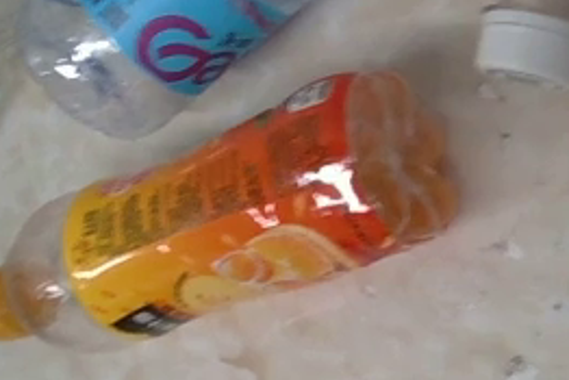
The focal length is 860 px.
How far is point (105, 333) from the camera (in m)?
0.309
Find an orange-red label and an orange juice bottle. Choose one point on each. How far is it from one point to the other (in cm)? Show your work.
Orange-red label: at (261, 211), depth ~ 25.7 cm
Orange juice bottle: at (335, 179), depth ~ 24.5 cm
Offset in the image plane ~ 2.5 cm
Depth offset = 25.7 - 24.5 = 1.2 cm
Distance = sqrt(offset in the image plane**2 + depth offset**2) = sqrt(2.5**2 + 1.2**2) = 2.8 cm
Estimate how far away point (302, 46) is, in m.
0.334
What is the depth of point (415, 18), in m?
0.310
